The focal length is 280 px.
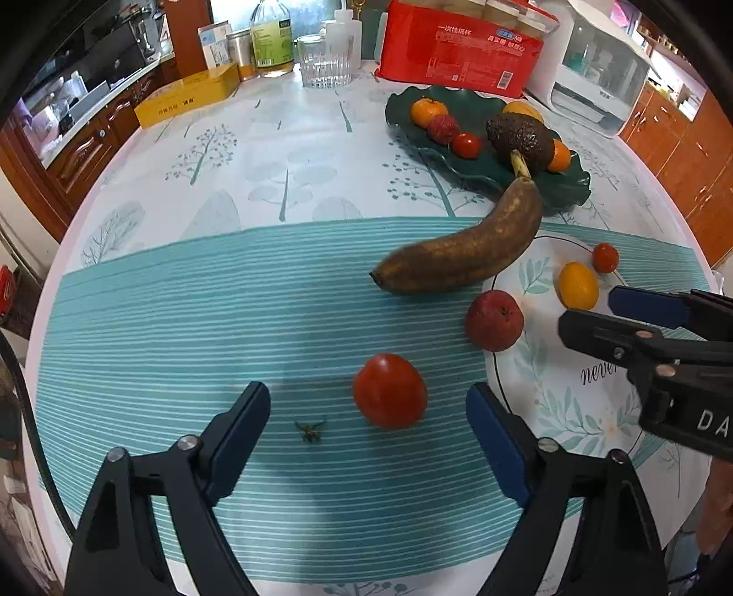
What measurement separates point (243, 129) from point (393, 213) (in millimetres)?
227

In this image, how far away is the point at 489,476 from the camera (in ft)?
0.408

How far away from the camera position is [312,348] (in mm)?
154

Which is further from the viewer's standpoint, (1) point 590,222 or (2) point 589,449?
(1) point 590,222

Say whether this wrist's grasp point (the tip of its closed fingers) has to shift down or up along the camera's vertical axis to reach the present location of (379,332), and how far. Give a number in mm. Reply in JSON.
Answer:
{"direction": "up", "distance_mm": 22}

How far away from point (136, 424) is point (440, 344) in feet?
0.654

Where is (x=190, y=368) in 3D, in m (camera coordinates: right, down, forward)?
(-0.105, 0.035, 0.144)

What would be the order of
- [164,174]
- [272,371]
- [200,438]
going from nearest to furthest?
[200,438], [272,371], [164,174]

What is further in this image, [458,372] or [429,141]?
[429,141]

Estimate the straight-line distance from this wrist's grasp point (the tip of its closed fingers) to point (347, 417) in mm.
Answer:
23

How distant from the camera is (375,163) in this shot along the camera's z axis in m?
0.227

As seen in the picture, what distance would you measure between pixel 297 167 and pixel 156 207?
0.475ft

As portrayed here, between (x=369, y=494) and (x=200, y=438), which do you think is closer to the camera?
(x=200, y=438)

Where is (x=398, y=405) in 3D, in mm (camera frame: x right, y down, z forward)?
(15, 41, 119)

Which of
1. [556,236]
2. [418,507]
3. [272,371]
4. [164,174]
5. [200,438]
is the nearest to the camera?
[200,438]

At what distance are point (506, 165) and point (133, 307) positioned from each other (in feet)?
1.154

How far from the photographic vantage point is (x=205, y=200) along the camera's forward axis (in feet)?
0.670

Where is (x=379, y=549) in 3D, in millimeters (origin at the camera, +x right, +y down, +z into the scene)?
(7, 123, 106)

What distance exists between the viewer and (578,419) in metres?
0.136

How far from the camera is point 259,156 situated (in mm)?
231

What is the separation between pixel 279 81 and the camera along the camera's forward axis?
34.0 cm

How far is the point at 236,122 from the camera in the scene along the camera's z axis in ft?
0.885

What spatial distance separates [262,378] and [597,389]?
223mm

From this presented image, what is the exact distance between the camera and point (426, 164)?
230 millimetres

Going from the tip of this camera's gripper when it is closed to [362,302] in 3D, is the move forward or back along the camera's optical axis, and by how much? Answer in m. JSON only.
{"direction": "forward", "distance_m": 0.036}

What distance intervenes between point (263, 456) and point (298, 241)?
0.449 feet

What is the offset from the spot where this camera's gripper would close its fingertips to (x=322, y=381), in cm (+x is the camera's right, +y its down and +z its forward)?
(-2.2, 0.3, 1.5)
